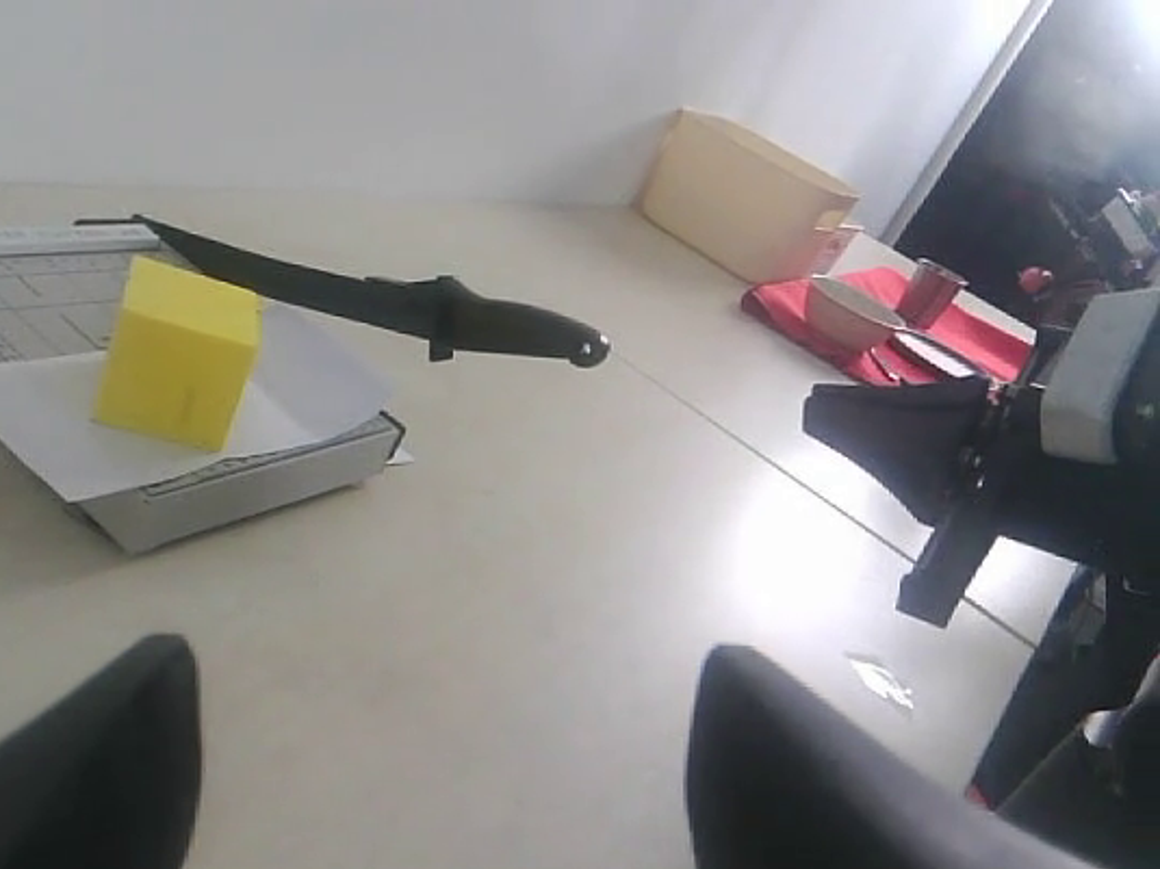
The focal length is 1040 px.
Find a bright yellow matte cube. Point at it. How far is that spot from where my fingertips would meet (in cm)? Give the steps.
Where the fingertips would meet: at (448, 717), depth ≈ 12.1 cm
Bright yellow matte cube: at (185, 345), depth ≈ 46.6 cm
Forward = object depth - fingertip depth = 46.6 - 12.1 = 34.5 cm
Right of the fingertips ≈ -11.8 cm
Down from the fingertips ≈ -8.5 cm
Total distance = √(forward² + right² + down²) = √(34.5² + (-11.8)² + (-8.5)²) = 37.4 cm
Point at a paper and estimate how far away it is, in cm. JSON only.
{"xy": [308, 391], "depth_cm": 57.6}
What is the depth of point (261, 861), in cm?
37.3
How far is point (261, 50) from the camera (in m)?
0.819
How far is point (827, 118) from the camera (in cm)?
177.2
